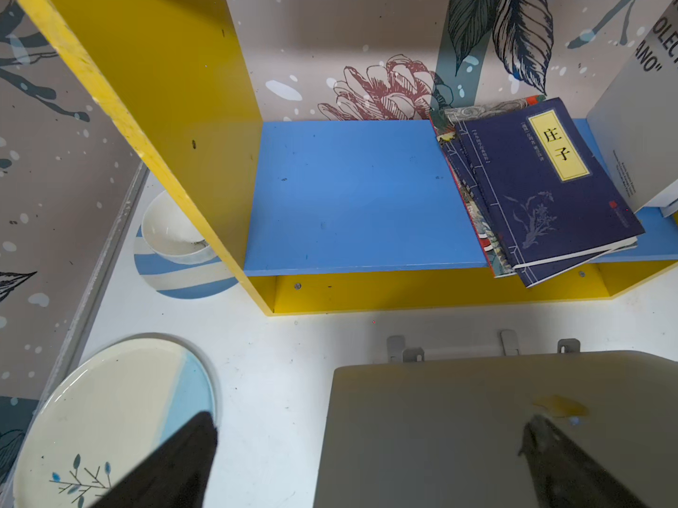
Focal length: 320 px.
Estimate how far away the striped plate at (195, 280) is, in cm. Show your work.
Actual size ≈ 14.9 cm
Opposite edges: (134, 255), (227, 289)
Apparent size = √((227 − 134)² + (289 − 255)²) = 99 px
Depth = focal length × actual size ÷ apparent size = 320 × 14.9 ÷ 99 = 48.2 cm
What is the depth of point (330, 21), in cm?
50.8
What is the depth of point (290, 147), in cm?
39.7
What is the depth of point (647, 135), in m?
0.346
